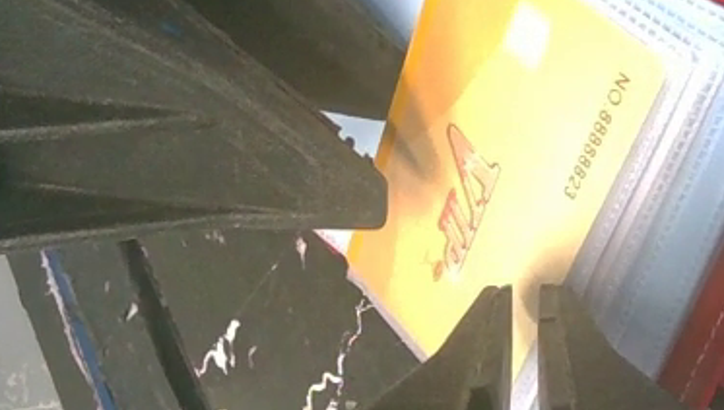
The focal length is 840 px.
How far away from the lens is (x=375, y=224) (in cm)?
16.1

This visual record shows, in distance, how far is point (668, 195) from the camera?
126 mm

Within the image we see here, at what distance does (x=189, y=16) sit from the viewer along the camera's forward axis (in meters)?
0.14

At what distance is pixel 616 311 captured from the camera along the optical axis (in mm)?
138

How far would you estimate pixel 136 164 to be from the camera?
0.16 metres

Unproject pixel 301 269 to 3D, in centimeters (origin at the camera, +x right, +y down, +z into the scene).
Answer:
(-1.6, 1.8, 24.5)

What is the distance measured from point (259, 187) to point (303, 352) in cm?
10.8

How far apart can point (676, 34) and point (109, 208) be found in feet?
0.34

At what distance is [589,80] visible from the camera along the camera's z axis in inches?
5.21

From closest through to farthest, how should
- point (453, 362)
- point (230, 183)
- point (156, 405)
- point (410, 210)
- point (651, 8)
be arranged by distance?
1. point (453, 362)
2. point (651, 8)
3. point (230, 183)
4. point (410, 210)
5. point (156, 405)

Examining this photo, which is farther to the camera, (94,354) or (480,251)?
(94,354)

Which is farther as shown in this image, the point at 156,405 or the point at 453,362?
the point at 156,405

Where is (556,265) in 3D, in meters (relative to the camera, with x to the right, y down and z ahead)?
(0.034, 0.011, 0.144)

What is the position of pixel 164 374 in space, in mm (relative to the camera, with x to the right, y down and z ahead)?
(-75, 66, 353)

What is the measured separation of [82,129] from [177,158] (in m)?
0.02

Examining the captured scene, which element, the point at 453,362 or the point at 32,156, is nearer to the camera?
the point at 453,362

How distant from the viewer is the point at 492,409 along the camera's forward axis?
3.62 inches

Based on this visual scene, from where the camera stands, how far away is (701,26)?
119 millimetres

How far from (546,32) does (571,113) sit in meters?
0.01

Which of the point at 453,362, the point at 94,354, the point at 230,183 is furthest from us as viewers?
the point at 94,354

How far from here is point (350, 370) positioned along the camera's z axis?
23.4cm

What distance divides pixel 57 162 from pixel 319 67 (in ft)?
0.17

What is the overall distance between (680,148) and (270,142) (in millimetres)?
68
